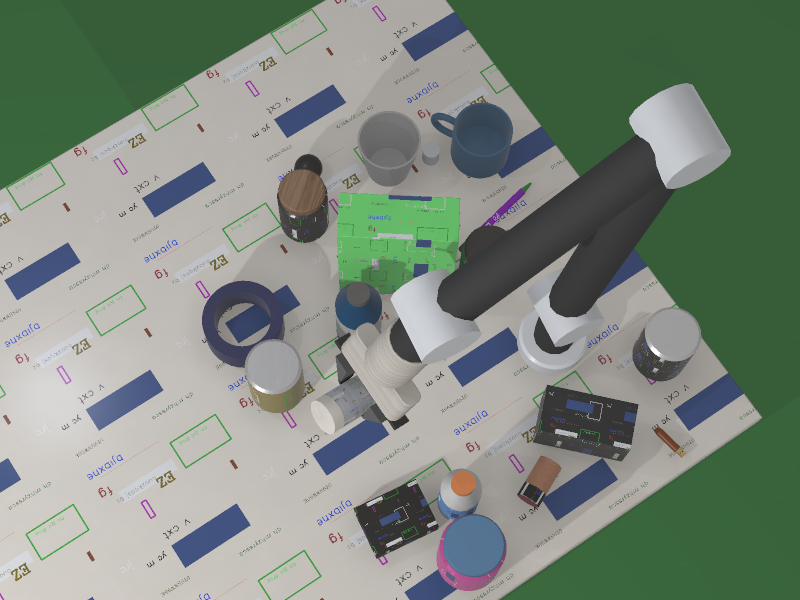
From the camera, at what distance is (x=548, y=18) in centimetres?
325.9

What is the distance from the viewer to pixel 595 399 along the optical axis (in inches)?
80.41

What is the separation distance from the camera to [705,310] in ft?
10.07

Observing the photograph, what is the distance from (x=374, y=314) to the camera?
2.02 m

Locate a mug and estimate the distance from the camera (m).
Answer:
[478,138], 2.232 m

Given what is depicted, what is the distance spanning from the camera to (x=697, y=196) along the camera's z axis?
3142 mm

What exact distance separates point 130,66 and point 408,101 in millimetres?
1124

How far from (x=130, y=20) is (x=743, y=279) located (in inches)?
53.51

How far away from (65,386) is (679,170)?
96.9 cm

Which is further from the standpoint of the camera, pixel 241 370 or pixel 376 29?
pixel 376 29

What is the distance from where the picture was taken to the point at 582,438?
6.647 ft

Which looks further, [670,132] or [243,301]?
[243,301]

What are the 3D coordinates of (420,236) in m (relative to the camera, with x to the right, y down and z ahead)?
(0.026, -0.079, 1.952)

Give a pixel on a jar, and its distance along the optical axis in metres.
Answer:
(303,205), 2.072 metres

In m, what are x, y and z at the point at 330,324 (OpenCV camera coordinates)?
(-0.096, 0.034, 2.145)

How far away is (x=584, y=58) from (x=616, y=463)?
1.35 m

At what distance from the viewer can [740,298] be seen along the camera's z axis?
3078mm

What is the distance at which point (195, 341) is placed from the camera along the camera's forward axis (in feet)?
7.00

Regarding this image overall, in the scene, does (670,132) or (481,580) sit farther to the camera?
(481,580)
